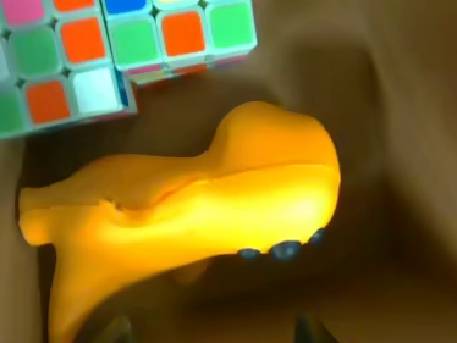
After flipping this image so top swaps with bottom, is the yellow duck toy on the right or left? Left.
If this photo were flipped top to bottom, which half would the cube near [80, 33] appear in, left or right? Left.
